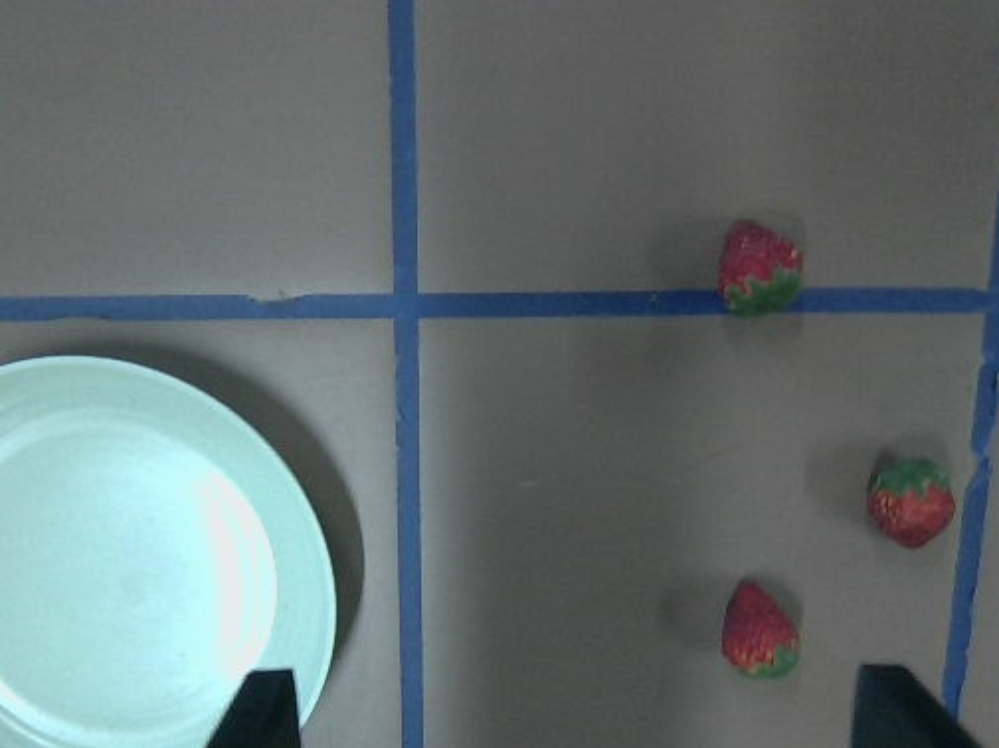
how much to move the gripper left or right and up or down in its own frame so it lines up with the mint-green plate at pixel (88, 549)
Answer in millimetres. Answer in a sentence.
The alignment correction needed for the mint-green plate at pixel (88, 549) in the end effector's frame is 193 mm left and 41 mm down.
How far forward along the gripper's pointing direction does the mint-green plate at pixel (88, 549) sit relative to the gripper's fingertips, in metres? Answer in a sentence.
The mint-green plate at pixel (88, 549) lies ahead of the gripper tips, along the gripper axis, by 0.222 m.
